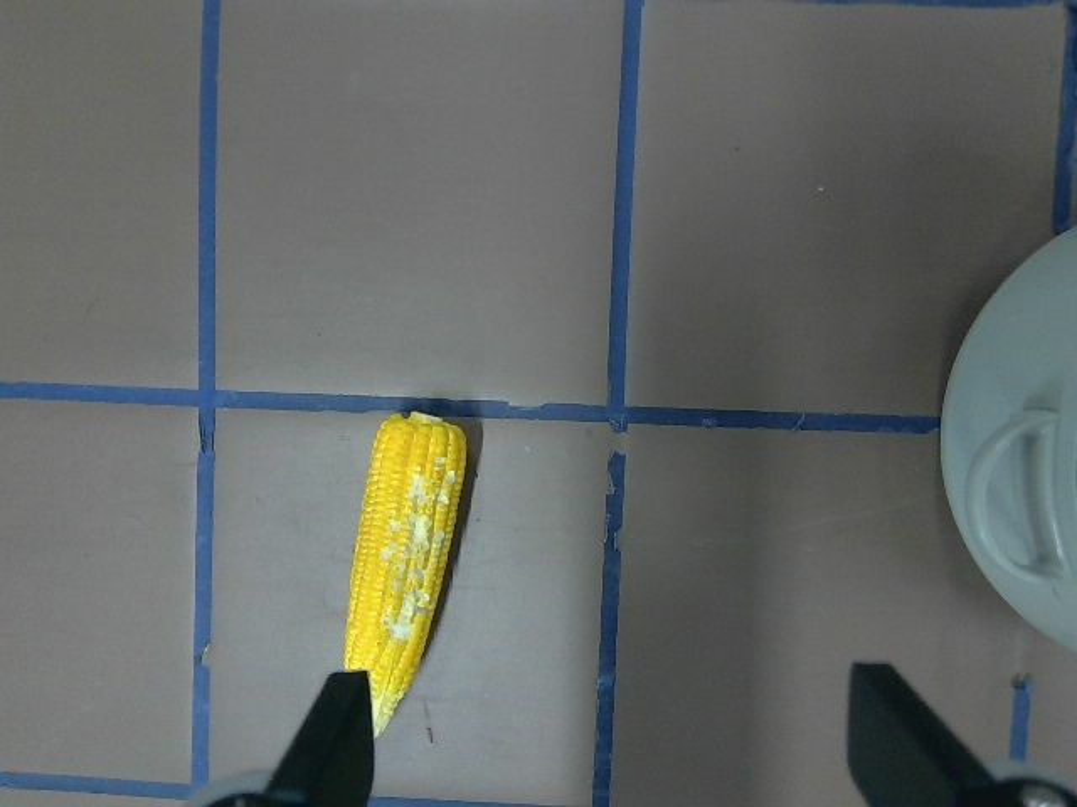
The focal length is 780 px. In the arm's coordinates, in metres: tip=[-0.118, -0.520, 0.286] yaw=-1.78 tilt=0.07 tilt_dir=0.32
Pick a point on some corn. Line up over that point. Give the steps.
Corn: pixel (421, 453)
Going straight down, the gripper lands at: (582, 482)
Error right in the image ≈ -0.085 m
Error up in the image ≈ 0.022 m
Image right, in the arm's axes = (cos(yaw), sin(yaw)) = (cos(-1.78), sin(-1.78)) = (-0.208, -0.978)
Image up, in the arm's axes = (-sin(yaw), cos(yaw)) = (0.978, -0.208)
Move = error right × image right + error up × image up = -0.085 × (-0.208, -0.978) + 0.022 × (0.978, -0.208) = (0.039, 0.079) m
Goal = tip + move = (-0.118, -0.520) + (0.039, 0.079) = (-0.079, -0.441) m
Distance to move = √(0.039² + 0.079²) = 0.088 m
Lined up already (within 0.02 m)? 0.088 ≥ 0.02, so no
